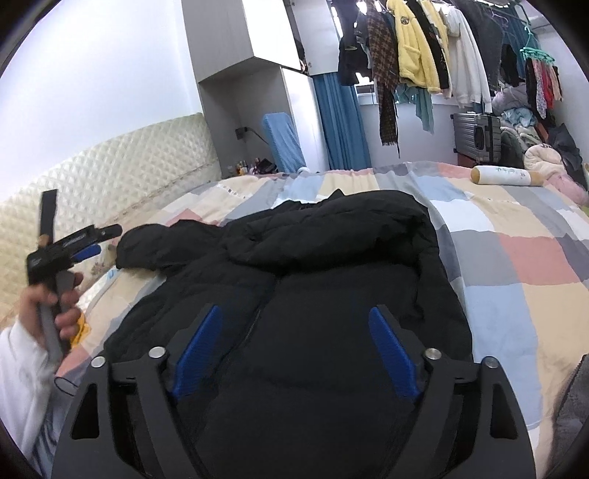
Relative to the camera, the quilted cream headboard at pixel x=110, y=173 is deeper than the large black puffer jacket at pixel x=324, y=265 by 353 millimeters.
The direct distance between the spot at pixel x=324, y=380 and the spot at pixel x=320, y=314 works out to 97 millimeters.
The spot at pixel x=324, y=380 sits 199 millimeters from the camera.
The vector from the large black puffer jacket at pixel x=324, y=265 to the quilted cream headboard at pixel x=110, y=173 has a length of 975 millimeters.
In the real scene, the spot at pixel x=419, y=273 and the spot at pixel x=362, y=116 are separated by 2137 millimeters, point to point.
